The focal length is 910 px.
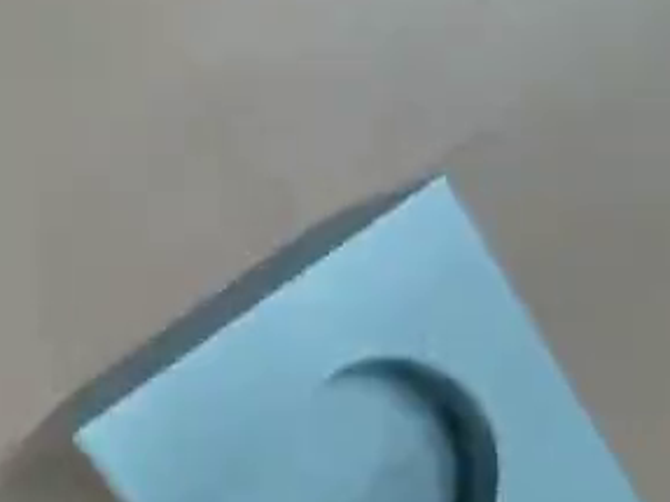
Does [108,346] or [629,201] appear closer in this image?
[108,346]

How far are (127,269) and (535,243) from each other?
123mm

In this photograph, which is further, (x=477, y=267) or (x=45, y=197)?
(x=45, y=197)

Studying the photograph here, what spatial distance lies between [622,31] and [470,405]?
157 mm

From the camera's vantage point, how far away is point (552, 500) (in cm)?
19.1

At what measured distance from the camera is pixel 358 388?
194 mm

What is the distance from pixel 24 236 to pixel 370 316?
0.354ft

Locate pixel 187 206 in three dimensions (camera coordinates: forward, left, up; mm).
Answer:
(253, 41, 12)

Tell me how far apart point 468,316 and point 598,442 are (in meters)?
0.042

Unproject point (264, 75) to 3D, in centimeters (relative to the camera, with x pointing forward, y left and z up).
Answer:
(26.1, 2.0, 4.9)

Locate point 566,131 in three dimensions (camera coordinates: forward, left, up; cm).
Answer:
(28.7, -7.1, 3.6)

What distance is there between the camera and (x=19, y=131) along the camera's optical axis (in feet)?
0.792

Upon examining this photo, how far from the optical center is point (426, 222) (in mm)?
188

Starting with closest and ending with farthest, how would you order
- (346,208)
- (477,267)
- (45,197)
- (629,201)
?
(477,267) < (45,197) < (346,208) < (629,201)

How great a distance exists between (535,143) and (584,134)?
0.017 meters

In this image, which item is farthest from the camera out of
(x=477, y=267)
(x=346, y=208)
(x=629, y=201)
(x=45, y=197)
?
(x=629, y=201)

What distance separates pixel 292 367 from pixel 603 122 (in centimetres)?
15.9

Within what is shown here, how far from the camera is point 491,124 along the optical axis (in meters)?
0.280

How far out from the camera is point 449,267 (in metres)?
0.188

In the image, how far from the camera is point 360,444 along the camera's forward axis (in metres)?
0.193

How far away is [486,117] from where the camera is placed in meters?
0.279

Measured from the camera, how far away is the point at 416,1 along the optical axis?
10.84 inches
